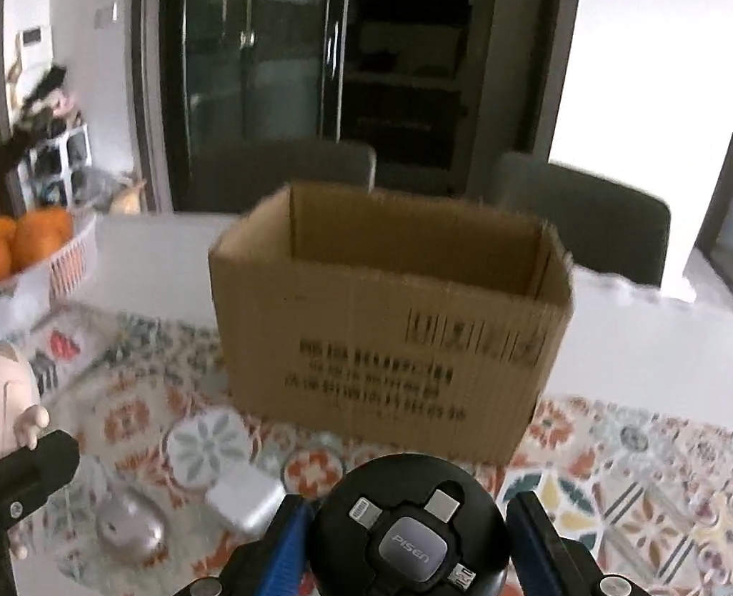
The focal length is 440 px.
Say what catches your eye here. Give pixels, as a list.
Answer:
- black PISEN cable reel (409, 567)

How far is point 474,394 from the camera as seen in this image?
274mm

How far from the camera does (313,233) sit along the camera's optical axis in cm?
41.6

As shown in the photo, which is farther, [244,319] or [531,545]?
[244,319]

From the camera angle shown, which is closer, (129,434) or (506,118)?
(129,434)

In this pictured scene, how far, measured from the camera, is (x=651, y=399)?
1.272 ft

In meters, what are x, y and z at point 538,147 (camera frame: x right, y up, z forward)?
(0.530, 0.507, 1.289)

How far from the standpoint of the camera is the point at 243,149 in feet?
2.53

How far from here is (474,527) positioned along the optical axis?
9.6 centimetres

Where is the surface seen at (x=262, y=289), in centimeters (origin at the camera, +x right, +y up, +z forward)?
(-6.7, 0.7, 28.0)

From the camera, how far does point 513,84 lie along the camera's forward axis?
4.569 feet

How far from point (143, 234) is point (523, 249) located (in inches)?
24.40

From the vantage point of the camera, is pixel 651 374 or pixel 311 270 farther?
pixel 651 374

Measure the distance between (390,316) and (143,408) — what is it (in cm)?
25.7

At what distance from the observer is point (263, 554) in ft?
0.27

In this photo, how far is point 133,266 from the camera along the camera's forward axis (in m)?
0.59

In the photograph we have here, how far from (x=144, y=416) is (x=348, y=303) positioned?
0.23 m

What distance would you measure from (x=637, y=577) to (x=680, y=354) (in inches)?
13.45
